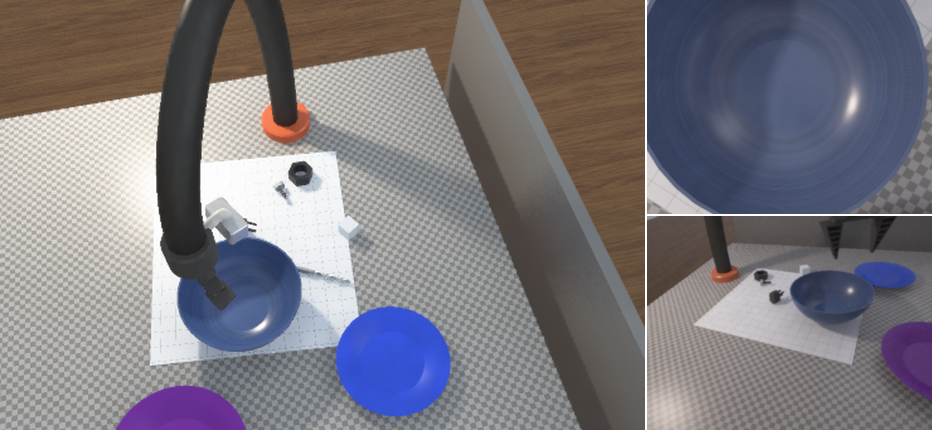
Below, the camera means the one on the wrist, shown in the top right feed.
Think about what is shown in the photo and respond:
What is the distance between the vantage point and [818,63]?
0.852 feet

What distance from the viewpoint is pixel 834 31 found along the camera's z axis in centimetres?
24.9

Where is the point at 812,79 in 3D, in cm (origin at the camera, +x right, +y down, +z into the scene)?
(1.9, -2.3, 26.1)

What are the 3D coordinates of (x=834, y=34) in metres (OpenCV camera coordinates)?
(0.036, -0.057, 0.250)

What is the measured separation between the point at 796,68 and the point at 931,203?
0.169 m

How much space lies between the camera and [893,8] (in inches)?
8.05

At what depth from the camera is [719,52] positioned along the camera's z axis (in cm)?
25.4

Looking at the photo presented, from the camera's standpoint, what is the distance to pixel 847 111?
25.5cm

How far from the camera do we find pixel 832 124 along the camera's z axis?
0.260 meters

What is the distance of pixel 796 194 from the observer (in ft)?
0.768

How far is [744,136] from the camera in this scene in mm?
262

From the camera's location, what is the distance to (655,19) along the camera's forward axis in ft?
0.675

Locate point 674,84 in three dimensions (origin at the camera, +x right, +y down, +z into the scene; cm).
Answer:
(-8.4, -1.7, 23.4)

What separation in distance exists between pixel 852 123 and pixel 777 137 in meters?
0.063
